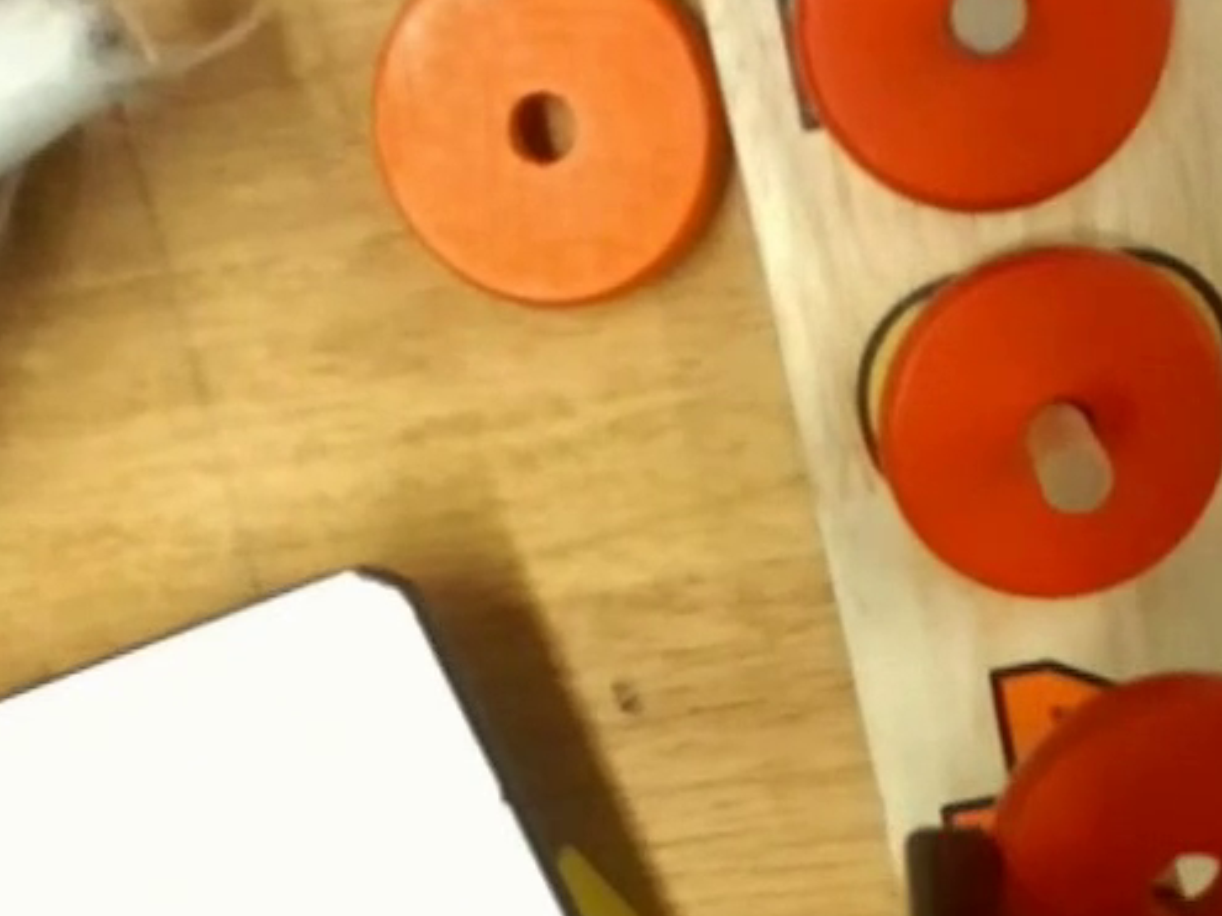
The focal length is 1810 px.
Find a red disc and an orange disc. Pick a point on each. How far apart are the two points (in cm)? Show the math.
Red disc: pixel (1062, 327), depth: about 19.3 cm
Orange disc: pixel (546, 87), depth: about 18.8 cm
Difference across the image: about 5.9 cm
Depth difference = 19.3 - 18.8 = 0.5 cm
Total distance = sqrt(difference across the image^2 + depth difference^2) = sqrt(5.9^2 + 0.5^2) = 5.9 cm
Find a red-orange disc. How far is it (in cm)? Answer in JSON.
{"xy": [1193, 766], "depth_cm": 15.3}
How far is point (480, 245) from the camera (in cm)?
19.3
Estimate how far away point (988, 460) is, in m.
0.198
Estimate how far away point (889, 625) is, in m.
0.213
